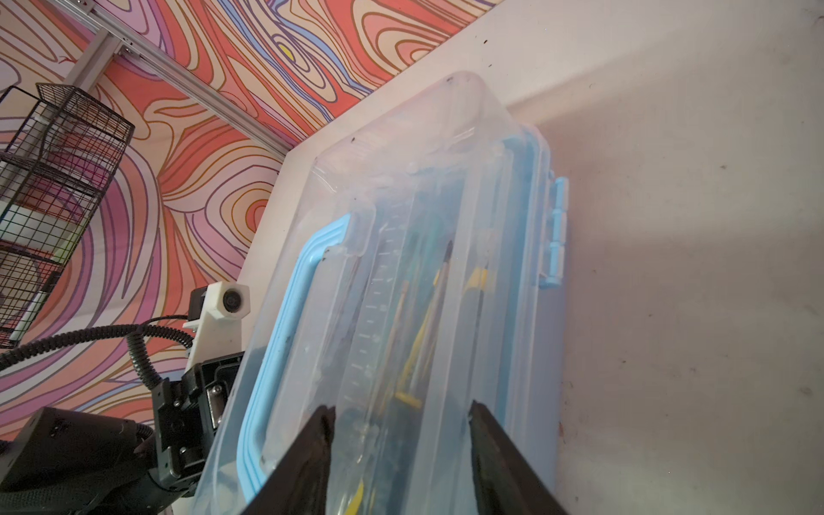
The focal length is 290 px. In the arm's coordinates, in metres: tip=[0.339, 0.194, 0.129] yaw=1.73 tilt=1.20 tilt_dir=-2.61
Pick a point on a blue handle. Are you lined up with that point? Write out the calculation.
Blue handle: at (330, 234)
Going straight down, the gripper lands at: (529, 435)
Error right in the image ≈ -0.028 m
Error up in the image ≈ 0.078 m
Image right, in the arm's axes = (cos(yaw), sin(yaw)) = (cos(1.73), sin(1.73)) = (-0.159, 0.987)
Image up, in the arm's axes = (-sin(yaw), cos(yaw)) = (-0.987, -0.159)
Move = error right * image right + error up * image up = -0.028 * (-0.159, 0.987) + 0.078 * (-0.987, -0.159) = (-0.073, -0.040) m
Target = tip + move = (0.339, 0.194) + (-0.073, -0.040) = (0.266, 0.154) m
Distance to move = sqrt((-0.073)^2 + (-0.040)^2) = 0.083 m
Lined up (within 0.02 m)? 0.083 >= 0.02, so no
